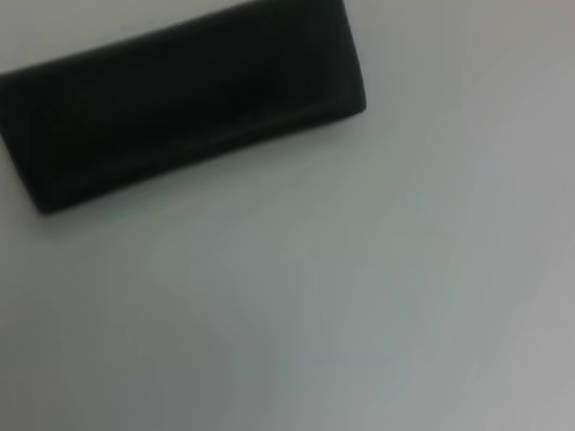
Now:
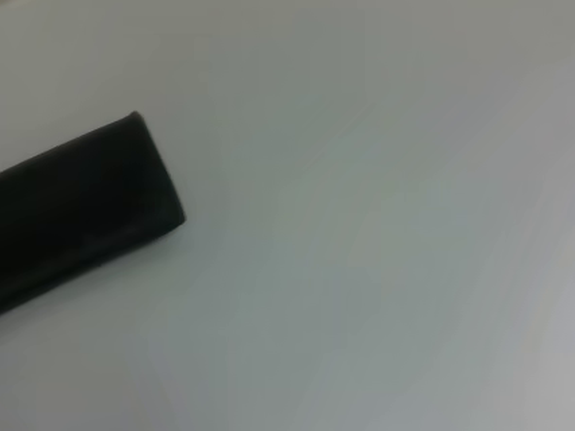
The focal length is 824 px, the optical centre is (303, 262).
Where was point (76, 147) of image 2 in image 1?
[263, 9]
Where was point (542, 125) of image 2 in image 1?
out of view
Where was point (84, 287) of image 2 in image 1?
[248, 160]
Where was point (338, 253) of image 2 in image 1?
[517, 172]
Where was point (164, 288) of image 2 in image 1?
[329, 176]
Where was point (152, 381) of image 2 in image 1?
[303, 270]
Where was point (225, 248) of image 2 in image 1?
[397, 144]
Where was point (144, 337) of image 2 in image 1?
[301, 223]
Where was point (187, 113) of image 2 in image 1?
out of view
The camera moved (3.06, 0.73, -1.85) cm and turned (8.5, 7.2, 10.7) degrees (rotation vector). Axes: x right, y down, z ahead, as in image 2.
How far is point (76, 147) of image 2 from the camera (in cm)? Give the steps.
Same point in image 1: (263, 9)
Lens distortion: small
Without the rotation = (263, 9) rotated by (-8.5, -7.2, -10.7) degrees = (127, 155)
Disparity in x = 127 − 76 = 51 px
Pixels from centre = 127 − 303 = -176 px
Depth = (focal length × move right − pixels from centre × move ahead) / disparity = (824 × 3.06 − (-176) × (-1.85)) / 51 = (2521.44 − 325.6) / 51 = 2195.84 / 51 = 43.1 cm
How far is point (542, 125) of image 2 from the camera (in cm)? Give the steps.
Same point in image 1: out of view, so can't triangulate
Depth ≈ 49.9 cm
